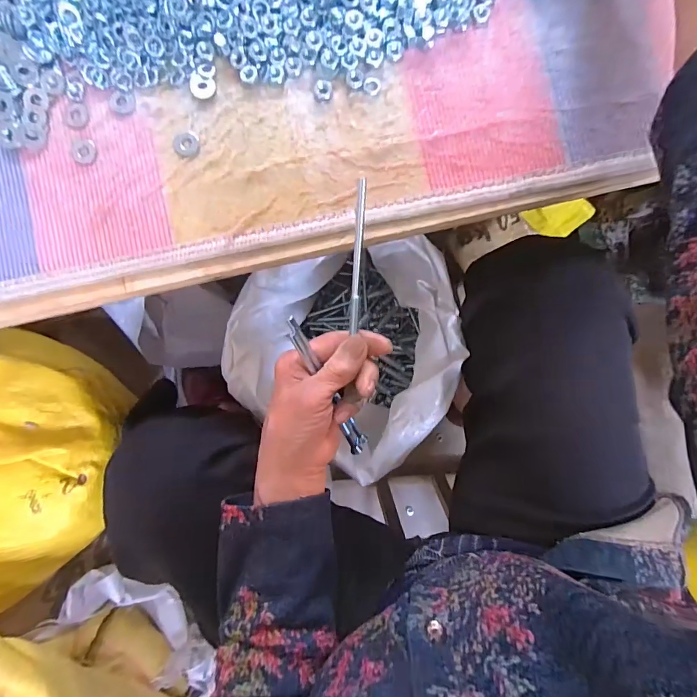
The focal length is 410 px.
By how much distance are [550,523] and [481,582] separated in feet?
0.47

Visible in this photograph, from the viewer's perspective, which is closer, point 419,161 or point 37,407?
point 419,161

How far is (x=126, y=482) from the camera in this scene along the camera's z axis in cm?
34.4

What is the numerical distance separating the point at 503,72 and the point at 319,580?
0.43m

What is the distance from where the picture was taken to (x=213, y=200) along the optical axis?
0.31 meters

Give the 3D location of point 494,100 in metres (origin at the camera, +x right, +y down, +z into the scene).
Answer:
(0.114, -0.193, 0.319)

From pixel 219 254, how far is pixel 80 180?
12.2 cm

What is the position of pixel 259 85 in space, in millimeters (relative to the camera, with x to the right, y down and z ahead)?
(-69, -204, 318)

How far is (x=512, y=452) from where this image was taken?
0.41m

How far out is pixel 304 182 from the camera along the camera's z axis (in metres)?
0.32

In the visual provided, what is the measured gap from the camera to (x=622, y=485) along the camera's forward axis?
1.166ft

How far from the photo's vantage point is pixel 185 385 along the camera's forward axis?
79.9 cm

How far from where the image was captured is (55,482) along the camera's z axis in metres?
0.39

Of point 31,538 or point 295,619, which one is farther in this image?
point 31,538

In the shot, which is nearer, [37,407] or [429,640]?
[429,640]

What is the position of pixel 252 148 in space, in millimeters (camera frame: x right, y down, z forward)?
(-74, -154, 317)

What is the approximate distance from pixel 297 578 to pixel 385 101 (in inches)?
14.75

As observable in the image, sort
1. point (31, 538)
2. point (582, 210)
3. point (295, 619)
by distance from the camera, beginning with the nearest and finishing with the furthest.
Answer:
1. point (295, 619)
2. point (31, 538)
3. point (582, 210)

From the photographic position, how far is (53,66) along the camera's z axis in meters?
0.32

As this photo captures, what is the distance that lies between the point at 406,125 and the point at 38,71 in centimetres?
28.7

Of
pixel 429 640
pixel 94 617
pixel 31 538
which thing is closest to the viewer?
pixel 429 640

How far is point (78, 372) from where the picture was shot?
1.365ft

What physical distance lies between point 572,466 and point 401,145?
318 mm
